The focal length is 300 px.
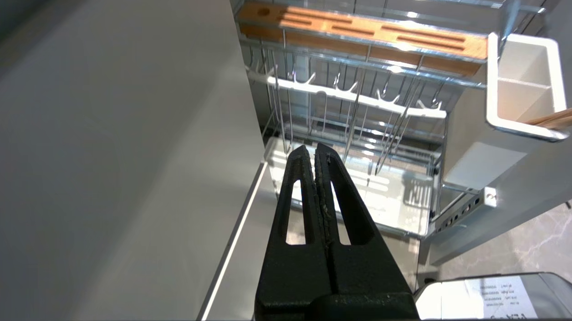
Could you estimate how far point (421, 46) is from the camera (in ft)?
1.357

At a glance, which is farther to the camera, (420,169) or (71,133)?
(420,169)

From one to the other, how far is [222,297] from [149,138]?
32.3 cm

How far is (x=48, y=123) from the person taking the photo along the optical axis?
0.136 meters

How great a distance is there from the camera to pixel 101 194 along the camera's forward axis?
0.177m

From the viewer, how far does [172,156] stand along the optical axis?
0.239 meters

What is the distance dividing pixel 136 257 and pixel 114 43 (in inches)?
6.02

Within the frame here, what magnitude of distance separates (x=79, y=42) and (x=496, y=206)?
57.1 cm

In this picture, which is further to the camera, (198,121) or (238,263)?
(238,263)

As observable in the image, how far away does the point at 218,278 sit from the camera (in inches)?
15.95

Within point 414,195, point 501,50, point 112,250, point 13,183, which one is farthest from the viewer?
point 414,195

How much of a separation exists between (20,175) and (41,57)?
2.09 inches

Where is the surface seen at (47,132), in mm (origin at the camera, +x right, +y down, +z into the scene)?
(-112, -13, 137)

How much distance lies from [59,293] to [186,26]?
0.632ft

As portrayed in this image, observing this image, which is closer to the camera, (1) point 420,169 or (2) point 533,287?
(2) point 533,287

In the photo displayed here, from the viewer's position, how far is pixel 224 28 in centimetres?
27.7

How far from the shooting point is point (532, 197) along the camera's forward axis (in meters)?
0.396

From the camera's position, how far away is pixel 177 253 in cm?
28.3

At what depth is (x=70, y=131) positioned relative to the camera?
0.486 feet

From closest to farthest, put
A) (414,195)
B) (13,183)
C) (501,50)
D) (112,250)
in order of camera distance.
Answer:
1. (13,183)
2. (112,250)
3. (501,50)
4. (414,195)

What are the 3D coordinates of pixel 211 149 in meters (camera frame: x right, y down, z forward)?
(-0.077, -0.011, 0.302)

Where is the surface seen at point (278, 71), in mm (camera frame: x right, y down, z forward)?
(-14, -154, 511)

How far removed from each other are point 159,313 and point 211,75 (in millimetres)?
225
